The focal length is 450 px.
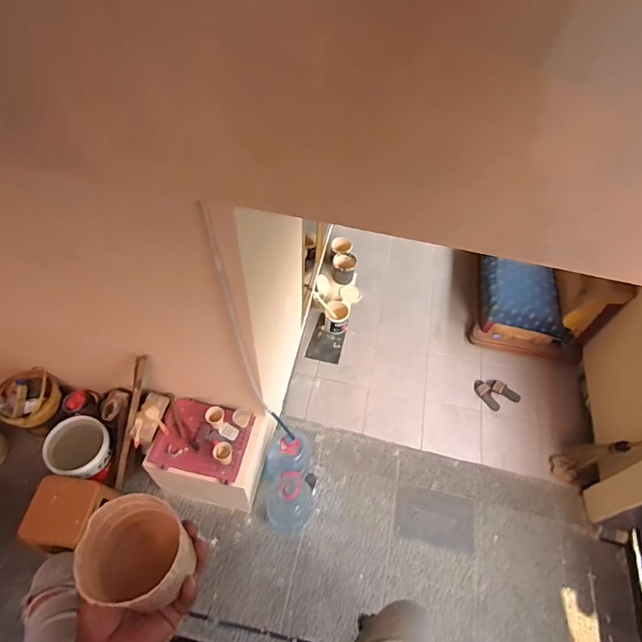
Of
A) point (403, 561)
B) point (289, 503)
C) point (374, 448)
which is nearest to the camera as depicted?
point (289, 503)

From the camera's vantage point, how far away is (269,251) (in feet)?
7.404

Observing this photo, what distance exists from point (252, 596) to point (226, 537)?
0.300m

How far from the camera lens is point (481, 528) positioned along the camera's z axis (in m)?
2.490

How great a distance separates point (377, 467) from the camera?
8.684 feet

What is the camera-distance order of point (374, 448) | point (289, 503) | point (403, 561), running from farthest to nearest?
point (374, 448)
point (403, 561)
point (289, 503)

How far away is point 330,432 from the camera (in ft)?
9.326

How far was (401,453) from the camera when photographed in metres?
2.723

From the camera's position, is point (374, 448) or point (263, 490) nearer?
point (263, 490)

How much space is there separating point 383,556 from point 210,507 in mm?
943

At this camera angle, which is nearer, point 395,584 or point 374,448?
point 395,584

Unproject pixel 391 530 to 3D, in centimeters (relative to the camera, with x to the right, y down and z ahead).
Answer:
(37.9, 113.1, 242.2)

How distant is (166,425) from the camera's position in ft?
6.983

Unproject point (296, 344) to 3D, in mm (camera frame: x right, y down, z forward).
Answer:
(-159, 150, 2874)

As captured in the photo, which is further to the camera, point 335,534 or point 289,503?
point 335,534

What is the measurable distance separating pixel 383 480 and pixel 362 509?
21.3 cm

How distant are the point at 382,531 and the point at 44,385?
189.2cm

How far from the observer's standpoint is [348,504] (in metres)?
2.474

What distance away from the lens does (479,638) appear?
2.198 metres

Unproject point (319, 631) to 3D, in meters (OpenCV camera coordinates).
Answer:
(-0.008, 1.468, 2.124)

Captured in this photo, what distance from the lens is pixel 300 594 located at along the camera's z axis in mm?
2205

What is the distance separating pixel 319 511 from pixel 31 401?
1568 millimetres

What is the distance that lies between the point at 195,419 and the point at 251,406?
0.922ft
